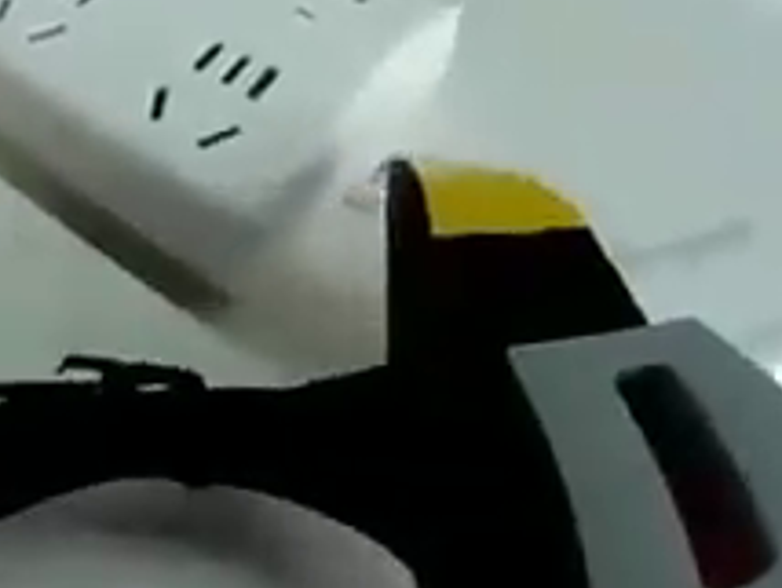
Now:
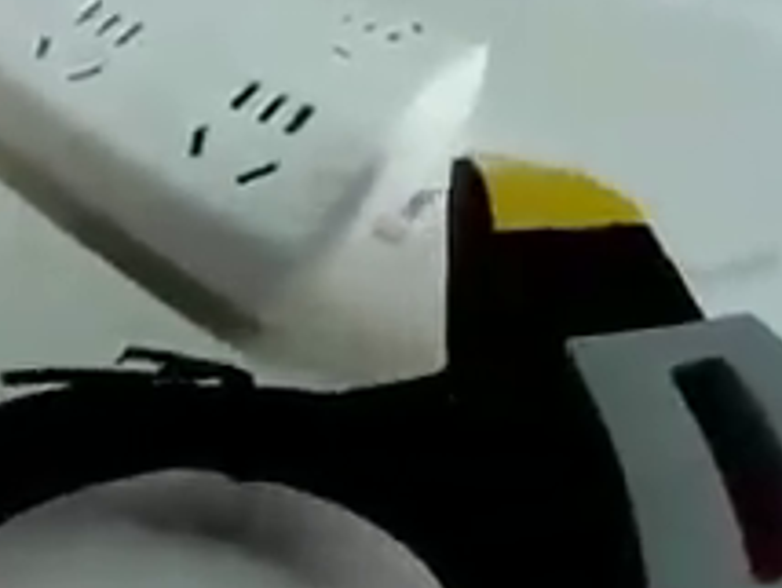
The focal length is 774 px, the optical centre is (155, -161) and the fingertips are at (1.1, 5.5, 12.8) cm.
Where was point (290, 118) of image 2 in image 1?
[253, 81]
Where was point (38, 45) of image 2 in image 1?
out of view
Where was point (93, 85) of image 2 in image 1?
[54, 46]
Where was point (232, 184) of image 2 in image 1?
[193, 148]
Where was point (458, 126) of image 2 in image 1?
[429, 89]
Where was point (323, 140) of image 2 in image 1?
[287, 104]
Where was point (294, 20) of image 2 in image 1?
out of view
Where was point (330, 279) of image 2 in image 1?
[295, 247]
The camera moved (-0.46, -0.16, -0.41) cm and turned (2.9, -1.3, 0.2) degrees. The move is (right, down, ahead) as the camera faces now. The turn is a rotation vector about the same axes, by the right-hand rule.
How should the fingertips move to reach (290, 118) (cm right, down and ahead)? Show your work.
In image 1: (253, 81)
Lens distortion: too large to triangulate
Estimated depth ≈ 15.0 cm
Right of the camera ≈ 2.8 cm
Down from the camera ≈ 5.8 cm
Offset = (right, down, depth) − fingertips = (2.8, 5.8, 15.0) − (1.1, 5.5, 12.8) = (1.7, 0.3, 2.2) cm
Is that point where the fingertips would close? no
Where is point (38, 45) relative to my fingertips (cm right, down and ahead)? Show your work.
In image 1: out of view, so can't triangulate
Estimated depth ≈ 18.1 cm
Right of the camera ≈ -2.8 cm
Down from the camera ≈ 5.0 cm
Offset = (right, down, depth) − fingertips = (-2.8, 5.0, 18.1) − (1.1, 5.5, 12.8) = (-3.9, -0.5, 5.3) cm
Is that point where the fingertips would close? no
